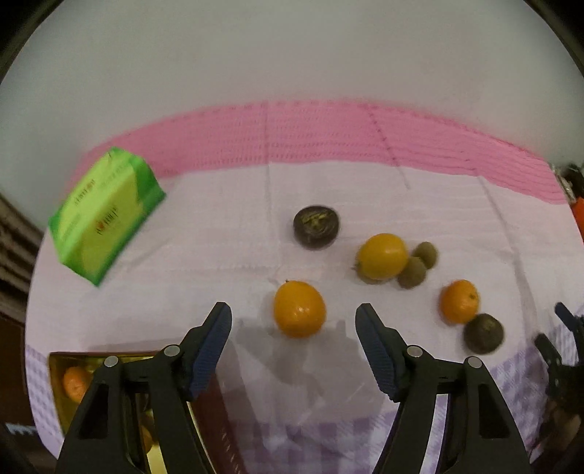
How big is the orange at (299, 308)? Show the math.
True size ≈ 3.8 cm
Edge pixels: (299, 281), (299, 337)
Apparent size = 337 - 281 = 56 px
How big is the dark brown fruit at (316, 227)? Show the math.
True size ≈ 3.8 cm
Edge pixels: (293, 227), (338, 227)
Apparent size = 338 - 293 = 45 px
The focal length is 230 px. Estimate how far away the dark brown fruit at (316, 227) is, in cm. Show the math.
Depth = focal length * true size / apparent size = 230 * 3.8 / 45 = 19.4 cm
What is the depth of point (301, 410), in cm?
13.3
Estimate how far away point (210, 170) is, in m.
0.238
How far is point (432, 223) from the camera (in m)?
0.204
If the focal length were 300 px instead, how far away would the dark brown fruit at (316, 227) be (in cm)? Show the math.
Depth = focal length * true size / apparent size = 300 * 3.8 / 45 = 25.3 cm
